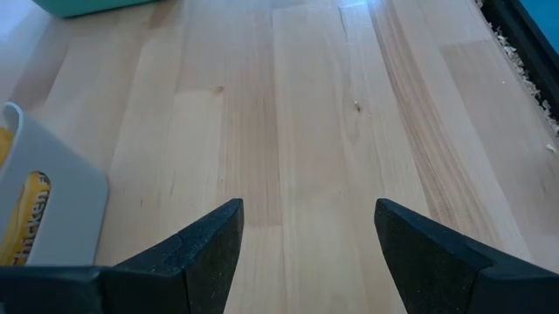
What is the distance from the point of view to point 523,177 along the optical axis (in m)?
0.180

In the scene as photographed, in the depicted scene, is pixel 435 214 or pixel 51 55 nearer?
pixel 435 214

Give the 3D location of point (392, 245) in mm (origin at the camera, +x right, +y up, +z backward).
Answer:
(36, -28, -91)

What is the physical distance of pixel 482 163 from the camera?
0.615 ft

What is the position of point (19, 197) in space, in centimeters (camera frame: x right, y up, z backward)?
(-13.8, -2.0, -14.7)

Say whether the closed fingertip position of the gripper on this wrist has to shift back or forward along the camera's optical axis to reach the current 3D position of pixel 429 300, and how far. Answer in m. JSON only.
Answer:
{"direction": "back", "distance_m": 0.037}

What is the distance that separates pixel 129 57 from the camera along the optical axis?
0.296 metres

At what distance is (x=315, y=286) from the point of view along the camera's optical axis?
16.8 cm

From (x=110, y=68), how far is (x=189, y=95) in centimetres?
10.8

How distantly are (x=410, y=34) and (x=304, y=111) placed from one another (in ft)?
0.402

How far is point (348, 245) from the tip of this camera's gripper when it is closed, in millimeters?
82

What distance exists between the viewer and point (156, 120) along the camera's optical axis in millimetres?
249

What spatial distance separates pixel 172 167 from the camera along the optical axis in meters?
0.224

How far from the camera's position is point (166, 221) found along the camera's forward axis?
0.667 feet

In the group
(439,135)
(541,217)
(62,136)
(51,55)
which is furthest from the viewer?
(51,55)

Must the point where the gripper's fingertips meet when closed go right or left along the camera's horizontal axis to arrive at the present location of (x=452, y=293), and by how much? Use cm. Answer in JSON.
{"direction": "right", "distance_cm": 2.9}

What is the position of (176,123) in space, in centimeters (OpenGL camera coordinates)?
(-9.1, 3.2, -24.4)

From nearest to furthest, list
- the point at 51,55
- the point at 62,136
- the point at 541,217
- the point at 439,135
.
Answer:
1. the point at 541,217
2. the point at 439,135
3. the point at 62,136
4. the point at 51,55

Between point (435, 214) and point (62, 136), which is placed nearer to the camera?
point (435, 214)

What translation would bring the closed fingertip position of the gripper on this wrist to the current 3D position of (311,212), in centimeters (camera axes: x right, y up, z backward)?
(1.0, -1.6, -8.0)

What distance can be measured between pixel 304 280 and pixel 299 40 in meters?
0.211

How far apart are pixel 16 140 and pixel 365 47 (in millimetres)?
255

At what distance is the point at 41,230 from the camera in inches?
6.21

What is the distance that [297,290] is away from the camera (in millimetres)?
169

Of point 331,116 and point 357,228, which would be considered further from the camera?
point 331,116

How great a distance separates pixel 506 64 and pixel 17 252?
34.6 cm
